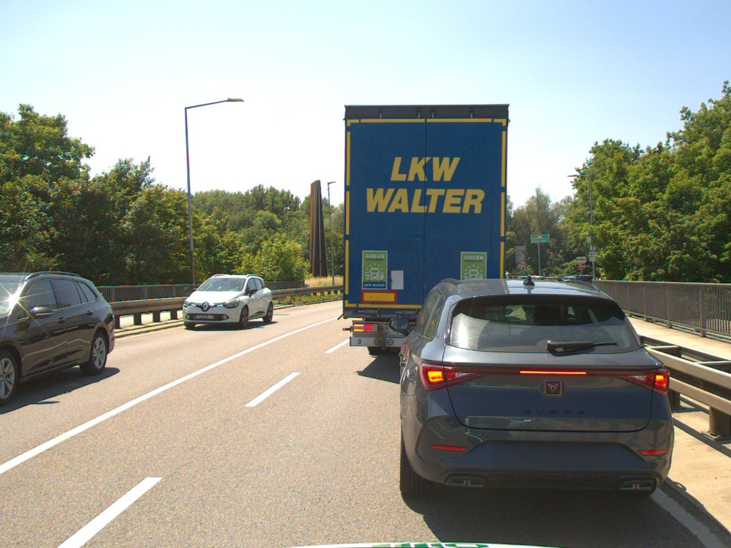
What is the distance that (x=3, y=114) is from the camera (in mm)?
33337

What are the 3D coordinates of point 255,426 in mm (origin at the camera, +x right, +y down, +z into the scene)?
(-1104, 1457, 7461)

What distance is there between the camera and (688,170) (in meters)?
49.6

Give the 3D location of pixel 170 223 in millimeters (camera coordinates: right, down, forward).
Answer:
(-8692, -2154, 33259)

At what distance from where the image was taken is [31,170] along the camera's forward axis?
32.6 metres

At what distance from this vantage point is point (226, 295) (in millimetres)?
21136

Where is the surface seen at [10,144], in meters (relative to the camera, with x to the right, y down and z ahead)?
(-16.01, -5.56, 33.86)

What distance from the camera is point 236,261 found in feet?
150

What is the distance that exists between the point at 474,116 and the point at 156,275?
25497 mm

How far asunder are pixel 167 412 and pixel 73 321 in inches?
115

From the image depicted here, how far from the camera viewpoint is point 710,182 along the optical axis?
48116 millimetres

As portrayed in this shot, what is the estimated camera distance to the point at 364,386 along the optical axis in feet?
32.7

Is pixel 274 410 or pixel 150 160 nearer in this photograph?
pixel 274 410

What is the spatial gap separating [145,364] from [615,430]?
9894 mm

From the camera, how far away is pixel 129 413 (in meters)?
8.15

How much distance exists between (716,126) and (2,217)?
192ft

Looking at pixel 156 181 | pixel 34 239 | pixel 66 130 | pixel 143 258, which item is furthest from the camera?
pixel 156 181

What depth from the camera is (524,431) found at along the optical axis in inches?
160

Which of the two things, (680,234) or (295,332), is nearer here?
(295,332)

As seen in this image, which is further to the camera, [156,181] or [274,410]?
[156,181]

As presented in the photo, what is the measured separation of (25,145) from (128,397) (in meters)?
29.3

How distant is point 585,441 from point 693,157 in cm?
5098

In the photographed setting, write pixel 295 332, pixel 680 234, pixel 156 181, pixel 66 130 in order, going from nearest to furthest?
1. pixel 295 332
2. pixel 66 130
3. pixel 156 181
4. pixel 680 234
